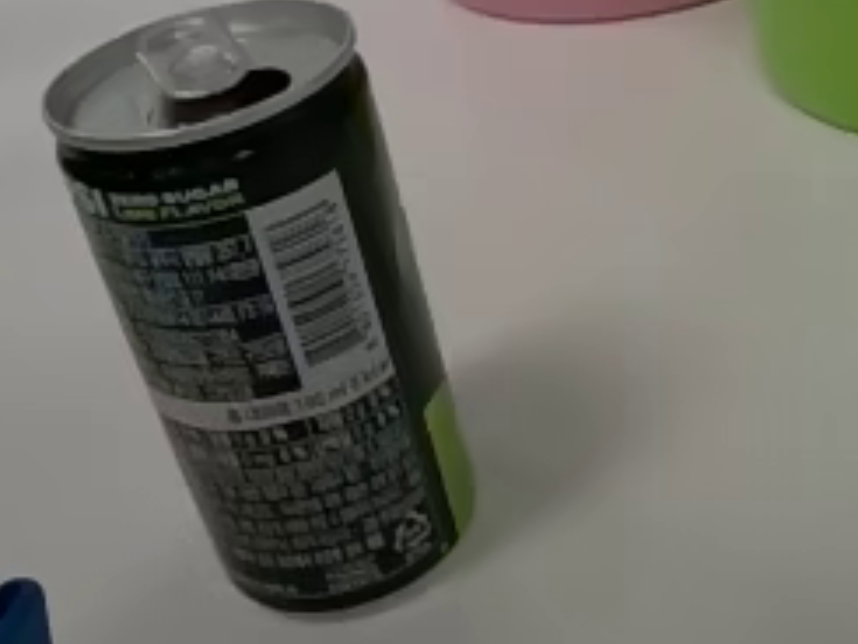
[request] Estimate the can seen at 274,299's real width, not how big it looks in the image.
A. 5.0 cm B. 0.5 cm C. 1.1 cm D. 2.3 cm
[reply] A
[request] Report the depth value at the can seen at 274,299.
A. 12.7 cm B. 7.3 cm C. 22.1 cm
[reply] C
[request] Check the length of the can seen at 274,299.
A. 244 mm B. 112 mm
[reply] B
